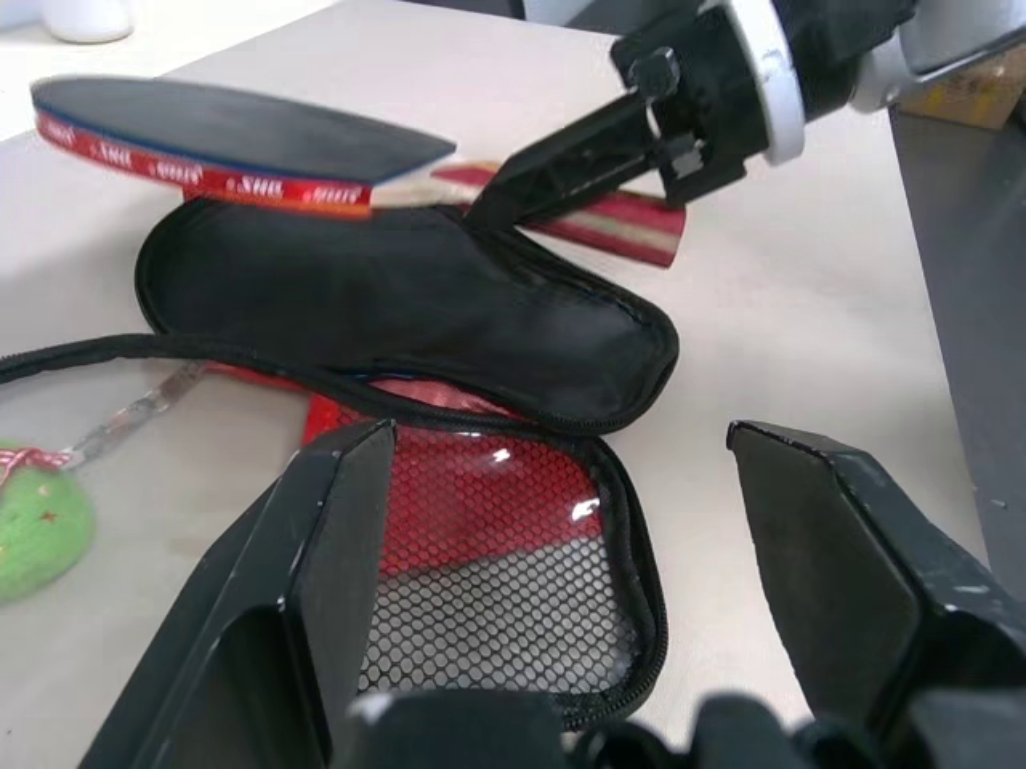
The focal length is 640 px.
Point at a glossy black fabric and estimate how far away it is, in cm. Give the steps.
Pixel: (401, 292)
Edges: (152, 232), (674, 360)
Span in the image = √((674 − 152)² + (360 − 232)²) = 537 px
Actual span ≈ 26.1 cm
Distance from the camera = focal length × actual span ÷ span in the image = 640 × 26.1 ÷ 537 = 31.1 cm
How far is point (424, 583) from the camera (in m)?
0.200
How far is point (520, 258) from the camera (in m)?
0.330
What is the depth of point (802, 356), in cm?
29.2
